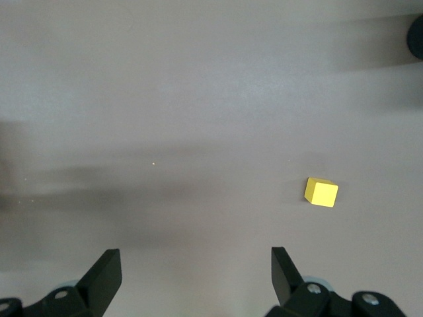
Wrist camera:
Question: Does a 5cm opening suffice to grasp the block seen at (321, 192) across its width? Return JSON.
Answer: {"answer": false}

